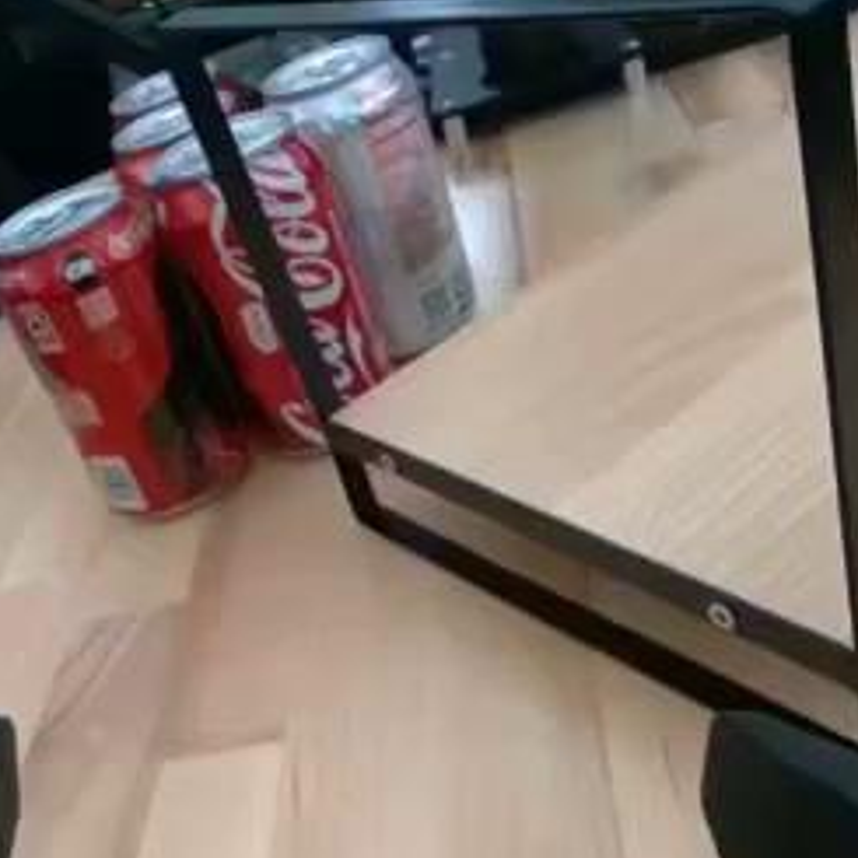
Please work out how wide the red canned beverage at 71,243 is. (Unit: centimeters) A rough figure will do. 5
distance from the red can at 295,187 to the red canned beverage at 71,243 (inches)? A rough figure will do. 3
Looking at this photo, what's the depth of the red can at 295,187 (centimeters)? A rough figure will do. 41
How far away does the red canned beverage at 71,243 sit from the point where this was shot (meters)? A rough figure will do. 0.40
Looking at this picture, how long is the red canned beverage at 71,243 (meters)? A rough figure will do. 0.13
